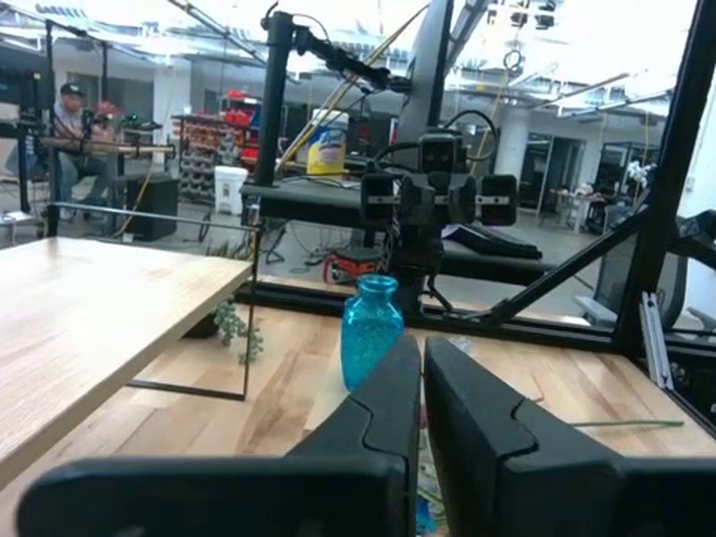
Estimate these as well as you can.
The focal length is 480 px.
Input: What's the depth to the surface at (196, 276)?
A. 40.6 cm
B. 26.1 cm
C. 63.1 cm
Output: A. 40.6 cm
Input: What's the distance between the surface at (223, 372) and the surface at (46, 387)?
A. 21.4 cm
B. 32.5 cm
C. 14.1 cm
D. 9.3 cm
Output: B. 32.5 cm
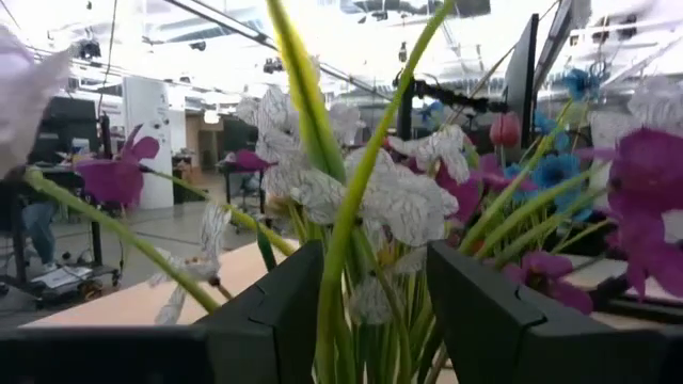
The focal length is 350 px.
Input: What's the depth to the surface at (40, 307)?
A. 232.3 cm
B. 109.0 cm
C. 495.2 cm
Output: A. 232.3 cm
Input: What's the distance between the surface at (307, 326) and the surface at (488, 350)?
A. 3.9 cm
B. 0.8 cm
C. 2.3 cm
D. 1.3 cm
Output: A. 3.9 cm
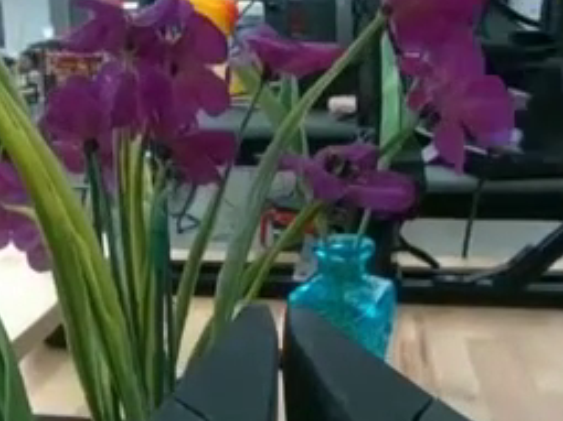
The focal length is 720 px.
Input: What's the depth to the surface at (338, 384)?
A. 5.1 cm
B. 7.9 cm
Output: B. 7.9 cm
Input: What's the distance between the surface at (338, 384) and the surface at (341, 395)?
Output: 0.3 cm
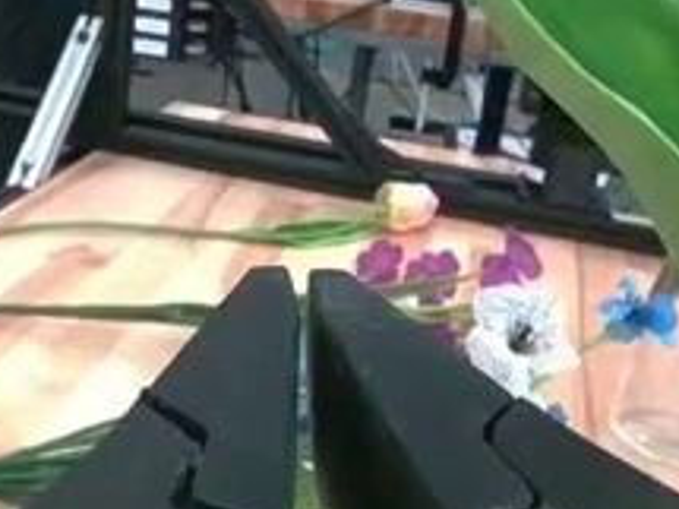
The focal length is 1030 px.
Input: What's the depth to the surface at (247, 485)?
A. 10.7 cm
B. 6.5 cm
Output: B. 6.5 cm
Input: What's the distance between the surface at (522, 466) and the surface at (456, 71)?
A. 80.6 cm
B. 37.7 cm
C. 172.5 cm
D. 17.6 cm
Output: C. 172.5 cm
